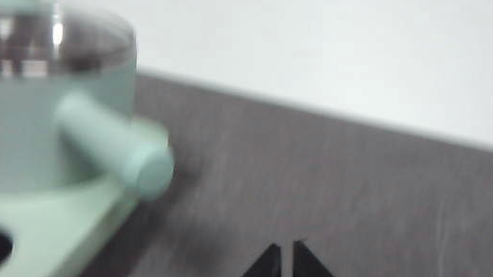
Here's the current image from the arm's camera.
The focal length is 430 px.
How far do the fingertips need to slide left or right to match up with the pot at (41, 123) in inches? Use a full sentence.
The lateral move that lines the hand up with the pot at (41, 123) is 5.9 inches to the left.

